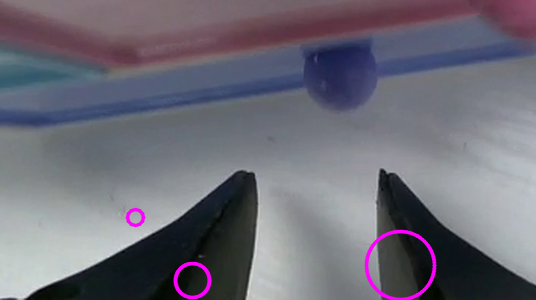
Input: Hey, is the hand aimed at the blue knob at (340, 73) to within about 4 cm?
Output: Yep
